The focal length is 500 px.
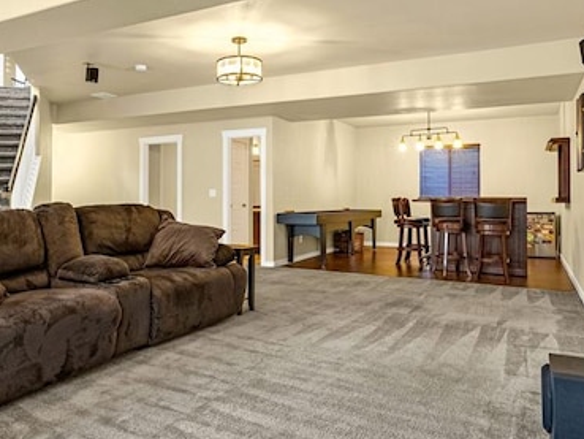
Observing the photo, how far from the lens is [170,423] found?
2.22 metres

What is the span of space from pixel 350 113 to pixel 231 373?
504cm

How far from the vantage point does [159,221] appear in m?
4.23

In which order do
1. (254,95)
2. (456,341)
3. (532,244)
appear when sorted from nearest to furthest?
(456,341) < (254,95) < (532,244)

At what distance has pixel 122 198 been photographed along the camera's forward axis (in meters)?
8.71

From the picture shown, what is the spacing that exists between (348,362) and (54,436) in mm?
1743

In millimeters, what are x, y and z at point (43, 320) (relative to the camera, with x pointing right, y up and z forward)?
(-1288, -523, 2477)

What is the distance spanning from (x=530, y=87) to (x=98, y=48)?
463 cm

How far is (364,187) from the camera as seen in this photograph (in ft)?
35.7

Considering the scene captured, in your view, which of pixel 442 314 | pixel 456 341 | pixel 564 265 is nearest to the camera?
pixel 456 341

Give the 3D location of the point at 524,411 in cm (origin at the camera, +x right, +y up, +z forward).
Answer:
(110, -91, 250)

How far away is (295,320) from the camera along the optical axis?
417cm

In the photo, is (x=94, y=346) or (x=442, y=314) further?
(x=442, y=314)

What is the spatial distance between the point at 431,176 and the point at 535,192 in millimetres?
1859

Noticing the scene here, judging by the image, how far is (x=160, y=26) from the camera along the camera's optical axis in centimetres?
426

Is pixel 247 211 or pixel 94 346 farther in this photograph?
pixel 247 211

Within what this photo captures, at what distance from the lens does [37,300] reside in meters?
2.59

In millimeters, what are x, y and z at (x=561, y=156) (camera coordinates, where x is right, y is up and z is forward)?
(3655, 877, 7140)

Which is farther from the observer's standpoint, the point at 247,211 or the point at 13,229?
the point at 247,211

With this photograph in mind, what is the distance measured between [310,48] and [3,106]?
5.36 meters

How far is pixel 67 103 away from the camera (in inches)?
300

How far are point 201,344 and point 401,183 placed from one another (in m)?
7.80

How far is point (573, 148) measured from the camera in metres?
6.15
